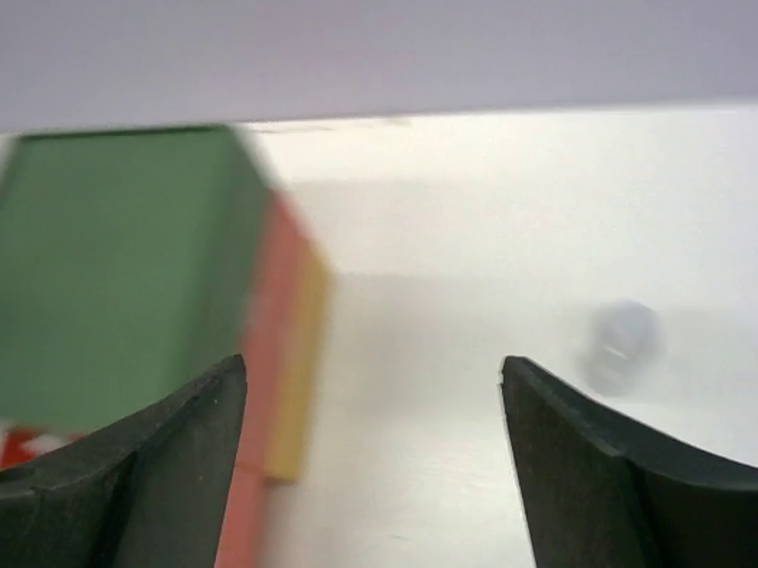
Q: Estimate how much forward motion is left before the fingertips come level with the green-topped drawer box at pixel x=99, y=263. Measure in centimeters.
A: Approximately 14.7 centimeters.
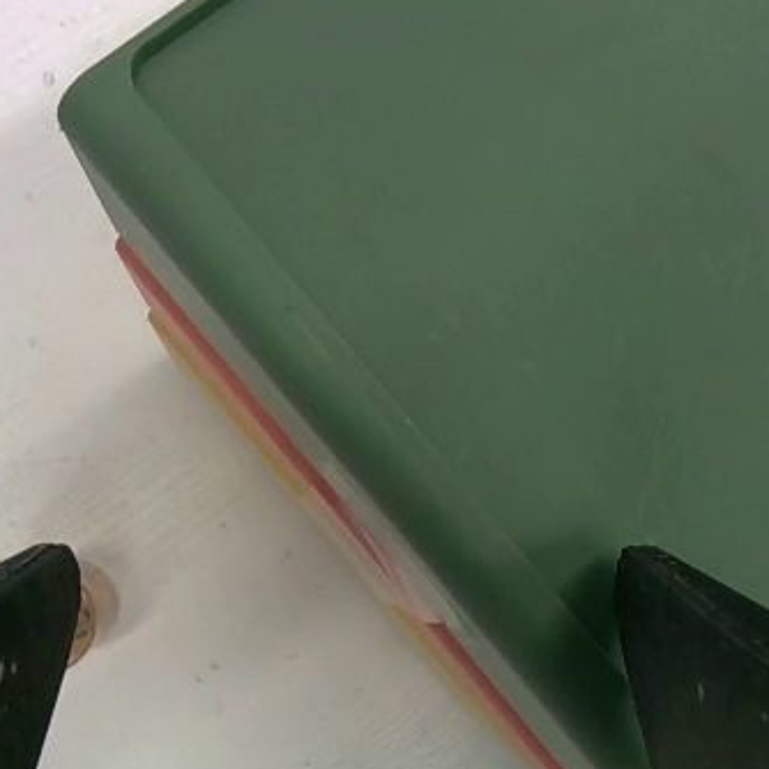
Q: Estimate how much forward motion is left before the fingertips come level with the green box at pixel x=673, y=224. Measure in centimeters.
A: Approximately 5.2 centimeters.
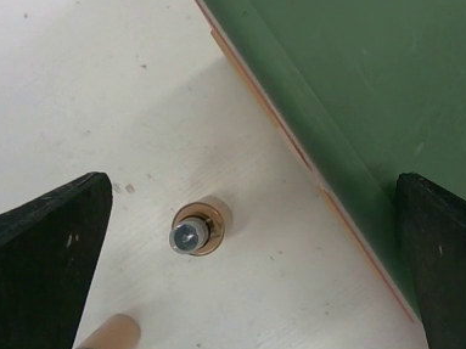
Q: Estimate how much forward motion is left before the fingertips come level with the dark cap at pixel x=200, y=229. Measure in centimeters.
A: Approximately 5.4 centimeters.
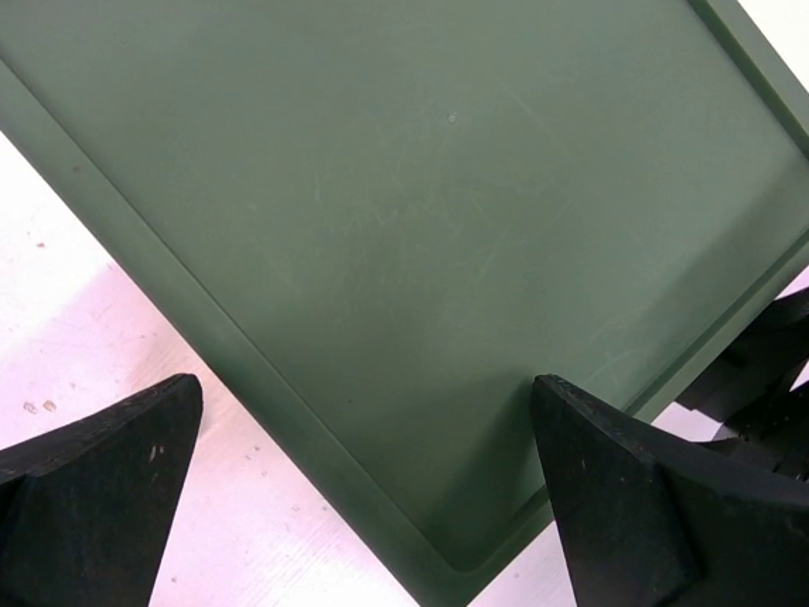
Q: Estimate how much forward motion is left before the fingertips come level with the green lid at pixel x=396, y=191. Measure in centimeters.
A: Approximately 3.8 centimeters.
